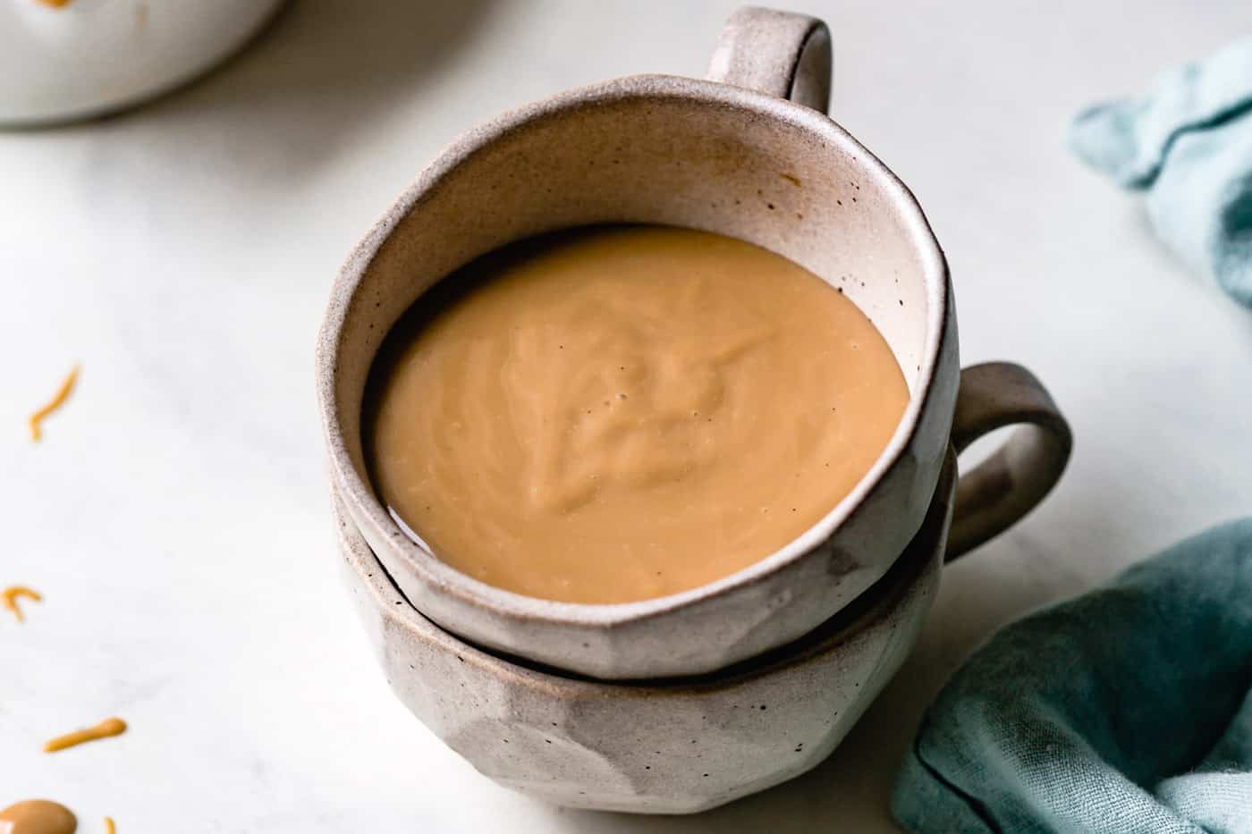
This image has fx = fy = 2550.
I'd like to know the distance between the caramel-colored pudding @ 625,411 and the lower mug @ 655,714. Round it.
~2 inches
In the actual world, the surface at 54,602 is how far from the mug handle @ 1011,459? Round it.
~7 inches
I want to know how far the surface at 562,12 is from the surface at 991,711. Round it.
~8 inches
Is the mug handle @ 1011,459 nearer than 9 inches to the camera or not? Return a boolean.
false
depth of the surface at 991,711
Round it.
~17 inches
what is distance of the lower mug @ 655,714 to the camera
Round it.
~15 inches
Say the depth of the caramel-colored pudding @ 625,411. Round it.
~16 inches
